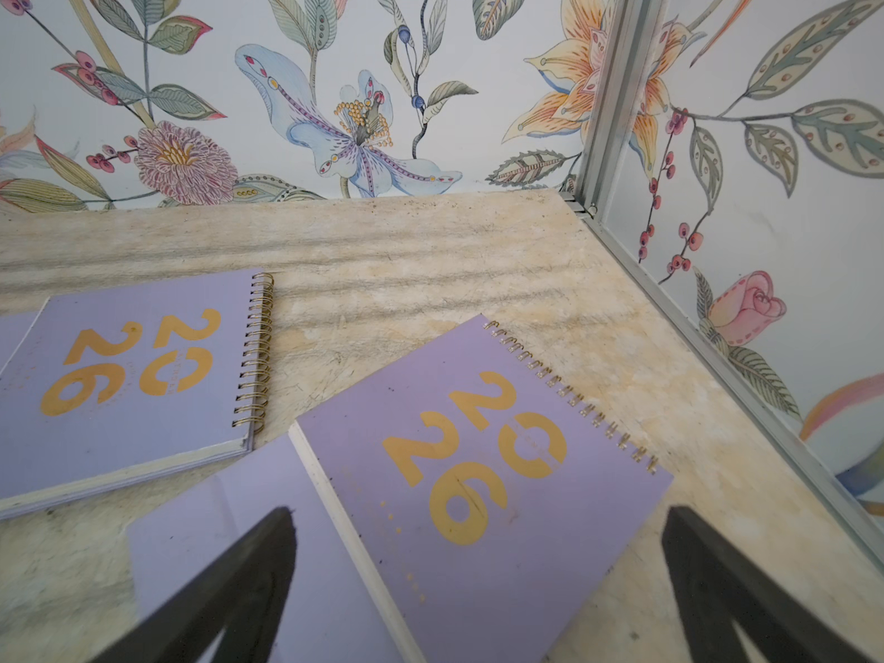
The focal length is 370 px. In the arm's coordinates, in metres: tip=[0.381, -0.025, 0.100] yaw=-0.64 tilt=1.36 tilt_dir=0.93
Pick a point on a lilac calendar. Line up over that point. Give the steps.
Lilac calendar: pixel (478, 453)
Going straight down, the gripper lands at: (470, 634)
Error right in the image: about 0.002 m
Error up in the image: about 0.073 m
Image right, in the arm's axes = (cos(yaw), sin(yaw)) = (cos(-0.64), sin(-0.64)) = (0.802, -0.597)
Image up, in the arm's axes = (-sin(yaw), cos(yaw)) = (0.597, 0.802)
Move = error right * image right + error up * image up = 0.002 * (0.802, -0.597) + 0.073 * (0.597, 0.802) = (0.045, 0.057) m
Goal = tip + move = (0.381, -0.025) + (0.045, 0.057) = (0.426, 0.032) m
Length of the move = sqrt(0.045^2 + 0.057^2) = 0.073 m
Already lined up (within 0.02 m)? 0.073 >= 0.02, so no
